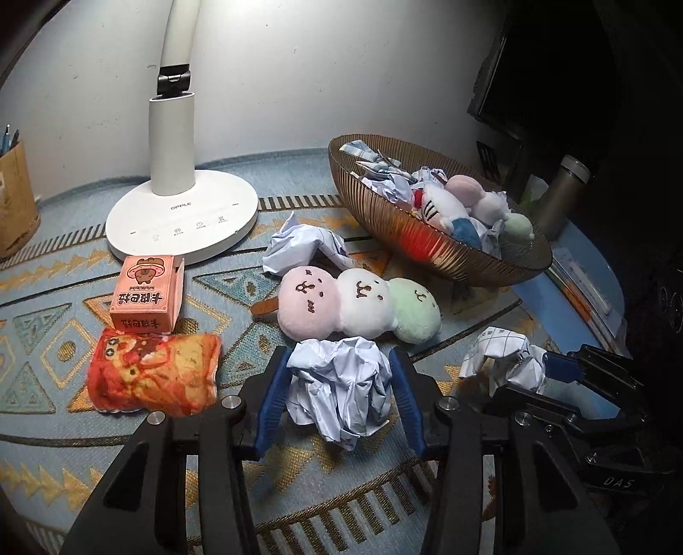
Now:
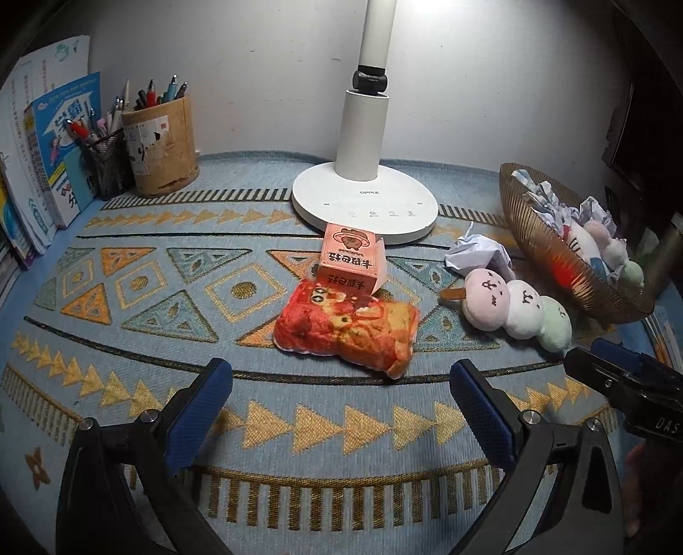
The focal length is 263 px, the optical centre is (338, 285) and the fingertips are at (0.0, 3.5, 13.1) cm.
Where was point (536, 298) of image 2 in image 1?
[377, 286]
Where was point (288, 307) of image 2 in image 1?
[91, 366]
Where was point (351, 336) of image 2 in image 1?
[142, 389]
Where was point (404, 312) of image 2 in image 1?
[193, 349]
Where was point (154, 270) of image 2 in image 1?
[7, 345]
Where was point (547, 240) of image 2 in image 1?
[382, 213]
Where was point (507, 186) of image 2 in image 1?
[333, 162]
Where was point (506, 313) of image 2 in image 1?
[335, 315]
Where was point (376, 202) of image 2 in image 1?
[185, 215]
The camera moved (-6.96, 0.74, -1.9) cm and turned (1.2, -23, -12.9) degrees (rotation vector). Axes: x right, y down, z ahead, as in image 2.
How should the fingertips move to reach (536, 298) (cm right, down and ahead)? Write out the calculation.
In image 1: (377, 286)
Lens distortion: too large to triangulate
Depth by eye ≈ 16.6 cm
Right of the camera ≈ 15.7 cm
Down from the camera ≈ 1.0 cm
Offset = (right, down, depth) − fingertips = (15.7, 1.0, 16.6) − (0.0, 3.5, 13.1) = (15.7, -2.5, 3.5) cm
Would closing now pinch that exact spot? no
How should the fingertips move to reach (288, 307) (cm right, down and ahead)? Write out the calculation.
In image 1: (91, 366)
Lens distortion: too large to triangulate
Depth by eye ≈ 16.1 cm
Right of the camera = (x − centre x) × depth / focal length = (288 − 338) × 16.1 / 263 = -3.1 cm
Down from the camera = (y − centre y) × depth / focal length = (307 − 285) × 16.1 / 263 = 1.3 cm
Offset = (right, down, depth) − fingertips = (-3.1, 1.3, 16.1) − (0.0, 3.5, 13.1) = (-3.1, -2.2, 3.0) cm
Would closing now pinch that exact spot? no
